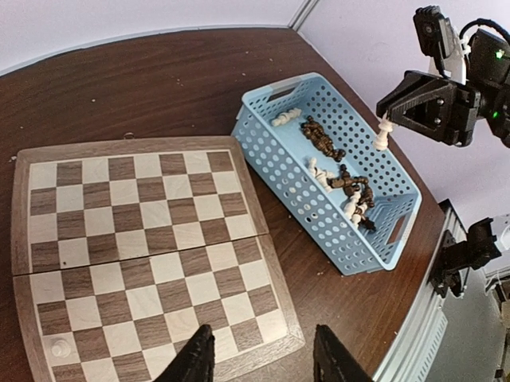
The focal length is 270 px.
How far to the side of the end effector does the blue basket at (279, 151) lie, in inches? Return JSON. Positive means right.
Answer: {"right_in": 0.7}
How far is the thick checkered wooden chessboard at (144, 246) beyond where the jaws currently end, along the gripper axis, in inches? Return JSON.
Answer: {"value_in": 5.6}
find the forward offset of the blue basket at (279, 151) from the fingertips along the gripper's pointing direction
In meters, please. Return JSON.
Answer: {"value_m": 0.260}
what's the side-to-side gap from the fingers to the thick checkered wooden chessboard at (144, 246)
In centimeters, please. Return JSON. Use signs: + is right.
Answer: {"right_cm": -12.0}
